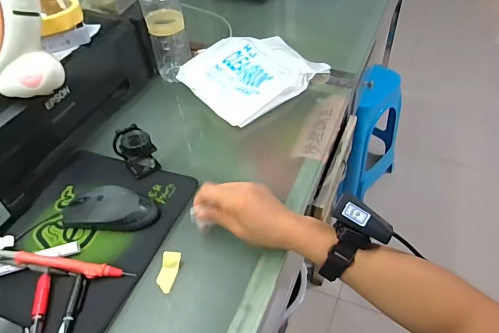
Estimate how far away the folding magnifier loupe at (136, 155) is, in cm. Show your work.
Edge pixels: (123, 129), (149, 174)
Real size ~ 7.7 cm
Size in pixels = sqrt((149 - 123)**2 + (174 - 129)**2) = 52 px
Focal length ~ 380 px
Depth = focal length * real size / size in pixels = 380 * 7.7 / 52 = 56.3 cm
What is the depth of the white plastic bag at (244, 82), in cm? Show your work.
Edge pixels: (176, 78), (330, 68)
Real size ~ 29.0 cm
Size in pixels = sqrt((330 - 176)**2 + (78 - 68)**2) = 154 px
Depth = focal length * real size / size in pixels = 380 * 29.0 / 154 = 71.6 cm
